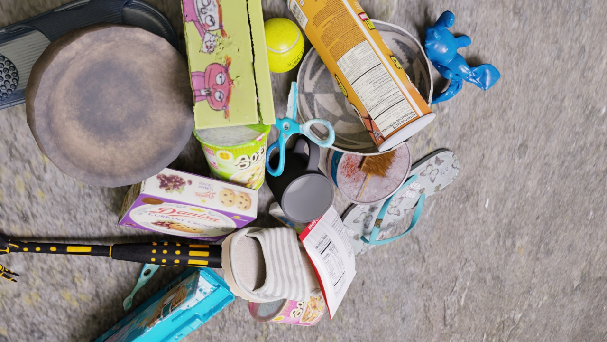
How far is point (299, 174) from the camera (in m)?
0.593
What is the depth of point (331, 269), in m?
0.665
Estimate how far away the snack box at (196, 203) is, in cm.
57.4
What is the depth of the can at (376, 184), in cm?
69.1
